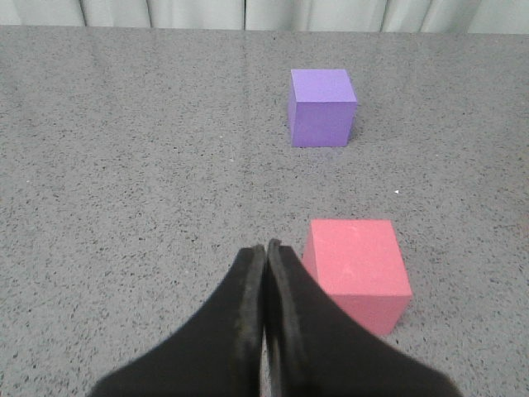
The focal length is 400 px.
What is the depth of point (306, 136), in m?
0.43
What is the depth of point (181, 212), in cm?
37.4
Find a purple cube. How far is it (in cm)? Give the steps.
Position in the image: (322, 101)
Opposite edges: (322, 69), (322, 145)
Apparent size = 145 - 69 = 76 px
Real size: about 8.1 cm
Depth = focal length * real size / apparent size = 400 * 8.1 / 76 = 42.6 cm
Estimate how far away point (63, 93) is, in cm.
49.8
